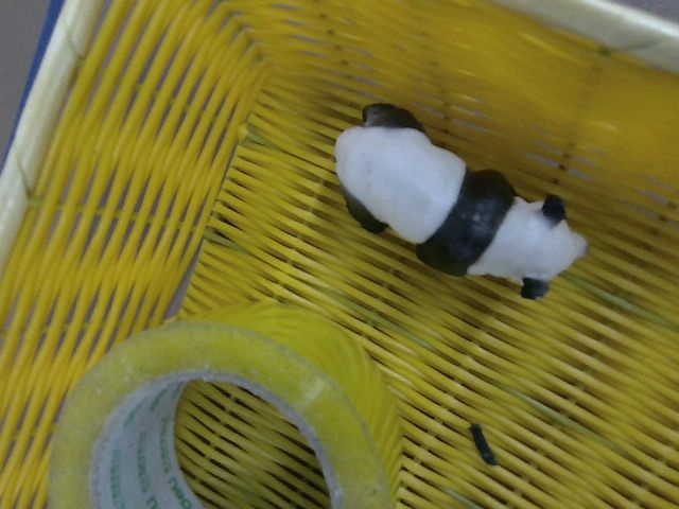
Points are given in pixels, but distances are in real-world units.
The straight-line distance between pixel (647,380) and pixel (231,450) is 15.8 centimetres.
The distance from pixel (489,245) to pixel (536,208) is 1.9 centimetres.
Measured from the camera, pixel (647,380) sits behind pixel (489,245) by 2.9 centimetres.
